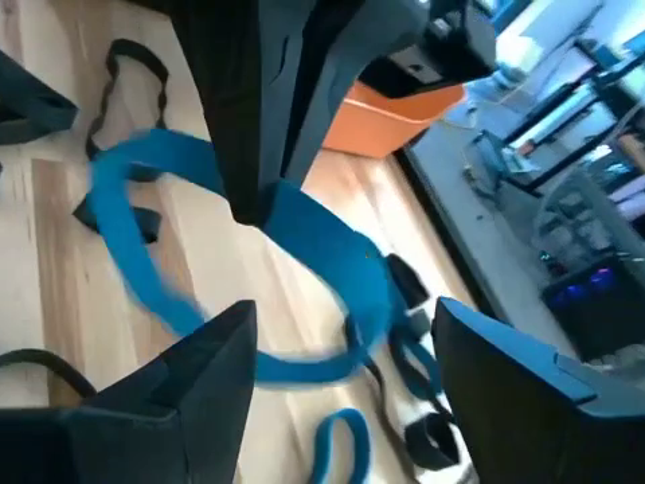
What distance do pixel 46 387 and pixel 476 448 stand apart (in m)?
0.203

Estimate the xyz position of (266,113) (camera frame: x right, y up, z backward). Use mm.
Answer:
(-15, 34, -114)

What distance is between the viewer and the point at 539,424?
66mm

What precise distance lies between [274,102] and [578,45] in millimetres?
3735

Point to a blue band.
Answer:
[315,256]

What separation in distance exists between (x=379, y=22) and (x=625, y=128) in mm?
3321

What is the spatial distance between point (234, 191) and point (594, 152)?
355.0 cm

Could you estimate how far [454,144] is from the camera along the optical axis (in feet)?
11.071

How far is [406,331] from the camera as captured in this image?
0.360m

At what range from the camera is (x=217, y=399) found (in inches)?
2.81

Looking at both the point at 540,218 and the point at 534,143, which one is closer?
the point at 540,218

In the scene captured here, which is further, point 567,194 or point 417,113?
point 567,194

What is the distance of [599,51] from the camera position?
9.756ft

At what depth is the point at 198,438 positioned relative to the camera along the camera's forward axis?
6.4 centimetres

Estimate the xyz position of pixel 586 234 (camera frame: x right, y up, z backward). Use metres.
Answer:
(1.771, 0.050, -2.972)

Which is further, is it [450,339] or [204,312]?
[204,312]

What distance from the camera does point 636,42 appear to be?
2.688 meters

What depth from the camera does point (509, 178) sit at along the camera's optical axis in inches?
129.02
